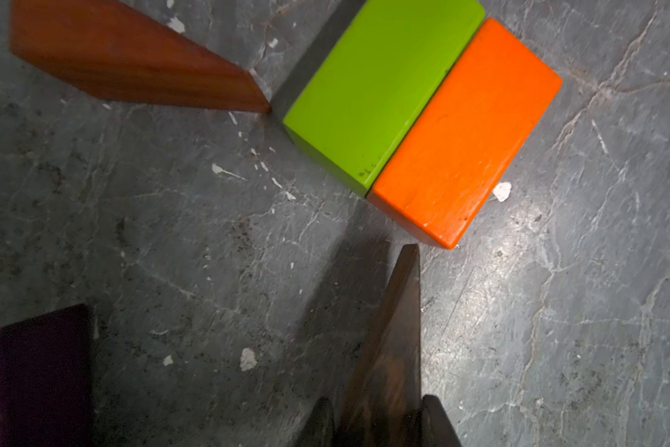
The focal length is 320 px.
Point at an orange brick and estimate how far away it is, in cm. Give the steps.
Position in the image: (448, 164)
Edges: (425, 108), (508, 165)
Size in pixels = sqrt((508 - 425)^2 + (165 - 108)^2) = 101 px
Actual size ≈ 2.9 cm
Depth = focal length * actual size / size in pixels = 320 * 2.9 / 101 = 9.2 cm
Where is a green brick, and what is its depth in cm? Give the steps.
Position in the image: (358, 106)
Edges: (339, 39), (428, 100)
Size in pixels = sqrt((428 - 339)^2 + (100 - 39)^2) = 108 px
Actual size ≈ 2.8 cm
Depth = focal length * actual size / size in pixels = 320 * 2.8 / 108 = 8.3 cm
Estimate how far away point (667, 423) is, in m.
0.133
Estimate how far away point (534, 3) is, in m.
0.123
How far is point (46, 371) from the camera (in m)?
0.096
